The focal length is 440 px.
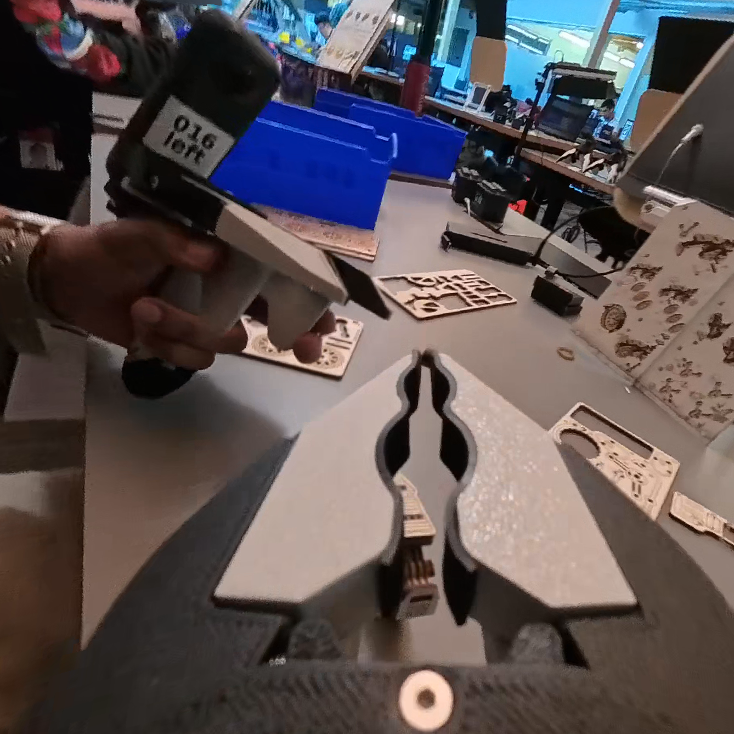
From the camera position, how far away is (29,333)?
0.286m

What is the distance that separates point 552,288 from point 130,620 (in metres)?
0.548

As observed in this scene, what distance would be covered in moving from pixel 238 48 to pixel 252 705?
0.291 m

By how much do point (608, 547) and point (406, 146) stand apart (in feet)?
3.419

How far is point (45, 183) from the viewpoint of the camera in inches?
41.88

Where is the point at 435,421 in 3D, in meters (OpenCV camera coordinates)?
(0.053, 0.040, 0.311)

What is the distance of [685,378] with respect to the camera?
0.369 metres

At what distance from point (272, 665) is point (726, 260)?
0.469 meters

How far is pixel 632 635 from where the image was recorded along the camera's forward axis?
0.174 ft

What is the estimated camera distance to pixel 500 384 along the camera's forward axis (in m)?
0.365

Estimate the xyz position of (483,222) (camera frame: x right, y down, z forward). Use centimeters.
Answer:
(22.5, -26.4, 81.2)

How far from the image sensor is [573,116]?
2.931 m

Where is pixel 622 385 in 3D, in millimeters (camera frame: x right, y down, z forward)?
(256, 19, 403)

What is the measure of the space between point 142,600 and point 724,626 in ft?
0.271

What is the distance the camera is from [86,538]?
0.675 feet

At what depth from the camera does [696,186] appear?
0.415 metres

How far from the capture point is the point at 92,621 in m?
0.178
